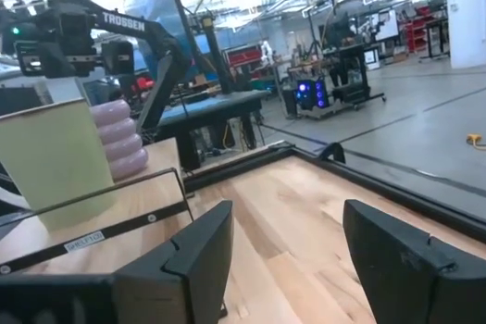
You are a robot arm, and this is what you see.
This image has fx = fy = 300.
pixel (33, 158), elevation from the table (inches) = 9.0
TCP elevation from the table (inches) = 8.2
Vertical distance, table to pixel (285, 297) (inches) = 0.0
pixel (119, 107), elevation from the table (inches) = 9.7
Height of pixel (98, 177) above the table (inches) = 7.4
